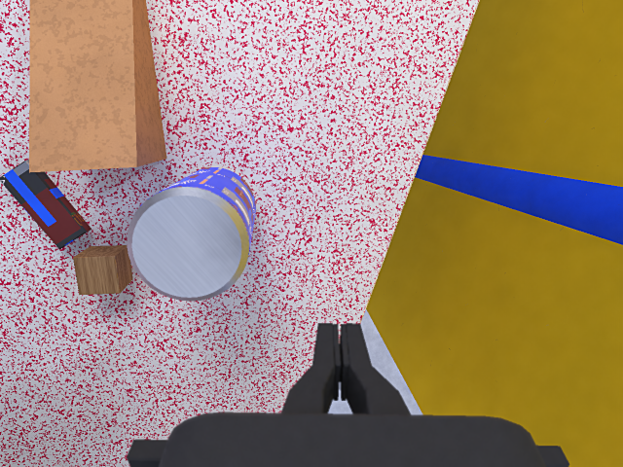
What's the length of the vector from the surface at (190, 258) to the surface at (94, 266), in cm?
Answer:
roughly 13.3 centimeters
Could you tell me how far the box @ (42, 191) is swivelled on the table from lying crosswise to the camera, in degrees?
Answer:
roughly 58°
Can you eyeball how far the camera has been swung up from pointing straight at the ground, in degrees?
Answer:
roughly 16°
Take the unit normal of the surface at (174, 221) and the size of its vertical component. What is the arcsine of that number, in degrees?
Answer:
roughly 90°
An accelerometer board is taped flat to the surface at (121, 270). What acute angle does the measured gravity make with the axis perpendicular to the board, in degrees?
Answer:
roughly 88°
